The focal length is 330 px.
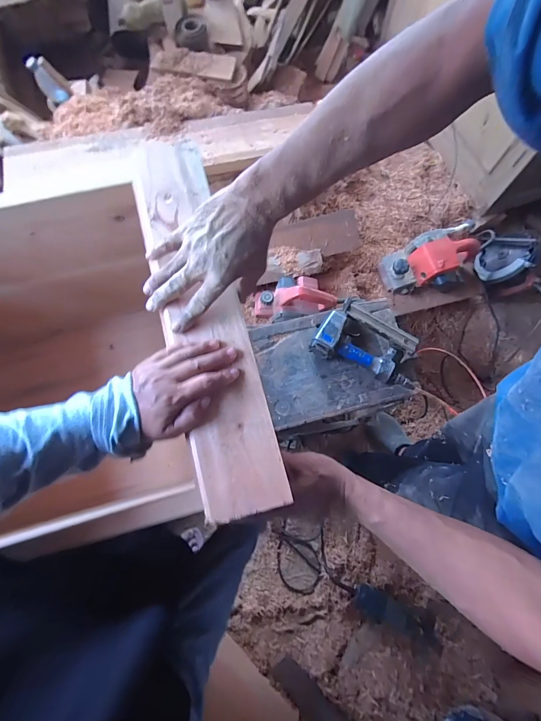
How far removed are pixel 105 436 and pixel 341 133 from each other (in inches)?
14.14

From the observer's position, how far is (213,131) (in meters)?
1.130

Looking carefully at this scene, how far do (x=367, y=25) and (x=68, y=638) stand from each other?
226.1cm

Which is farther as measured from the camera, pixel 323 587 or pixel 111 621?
pixel 323 587

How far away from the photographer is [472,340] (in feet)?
4.345

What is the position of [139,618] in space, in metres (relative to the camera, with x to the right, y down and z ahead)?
(-0.154, 0.305, 0.394)

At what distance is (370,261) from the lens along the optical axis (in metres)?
1.221

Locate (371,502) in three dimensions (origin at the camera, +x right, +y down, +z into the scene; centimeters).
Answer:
(11.2, 15.7, 36.8)

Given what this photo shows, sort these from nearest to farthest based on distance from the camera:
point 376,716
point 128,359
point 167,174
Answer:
point 167,174, point 128,359, point 376,716

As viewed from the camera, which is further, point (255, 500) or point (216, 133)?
point (216, 133)

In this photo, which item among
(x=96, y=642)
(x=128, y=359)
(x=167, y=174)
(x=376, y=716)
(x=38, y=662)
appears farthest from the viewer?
(x=376, y=716)

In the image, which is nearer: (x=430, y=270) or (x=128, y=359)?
(x=128, y=359)

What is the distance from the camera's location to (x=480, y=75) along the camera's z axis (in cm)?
26.4

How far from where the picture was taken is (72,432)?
33.1 centimetres

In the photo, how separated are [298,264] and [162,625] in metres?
0.957

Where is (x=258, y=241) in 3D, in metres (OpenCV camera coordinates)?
(-0.012, -0.124, 0.347)

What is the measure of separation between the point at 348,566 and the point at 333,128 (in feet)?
4.104

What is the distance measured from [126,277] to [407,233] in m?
1.091

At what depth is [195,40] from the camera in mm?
1424

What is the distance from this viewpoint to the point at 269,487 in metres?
0.350

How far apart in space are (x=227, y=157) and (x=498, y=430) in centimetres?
104.8

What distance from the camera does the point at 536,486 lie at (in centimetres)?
32.9

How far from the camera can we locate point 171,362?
14.14 inches
